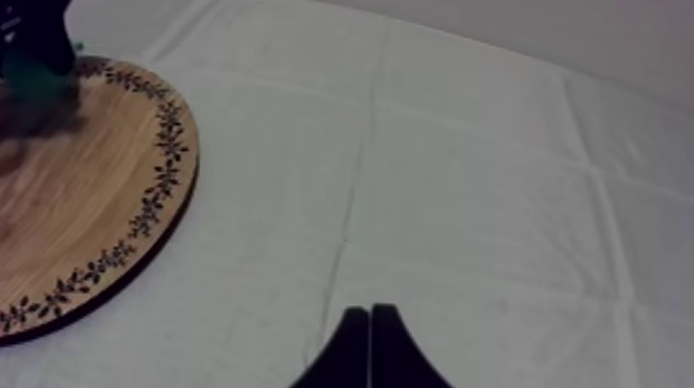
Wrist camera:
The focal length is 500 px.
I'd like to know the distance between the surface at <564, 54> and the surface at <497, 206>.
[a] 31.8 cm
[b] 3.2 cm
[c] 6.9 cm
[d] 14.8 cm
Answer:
a
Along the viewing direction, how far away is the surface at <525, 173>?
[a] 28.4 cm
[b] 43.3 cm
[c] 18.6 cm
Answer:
b
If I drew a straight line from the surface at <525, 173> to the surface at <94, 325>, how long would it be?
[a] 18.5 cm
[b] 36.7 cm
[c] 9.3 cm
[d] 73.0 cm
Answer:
b
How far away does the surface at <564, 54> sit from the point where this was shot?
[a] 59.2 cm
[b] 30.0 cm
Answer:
a
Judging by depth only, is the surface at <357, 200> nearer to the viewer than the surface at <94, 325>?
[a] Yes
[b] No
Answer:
b
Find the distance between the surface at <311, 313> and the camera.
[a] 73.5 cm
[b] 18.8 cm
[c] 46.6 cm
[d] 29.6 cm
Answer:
d
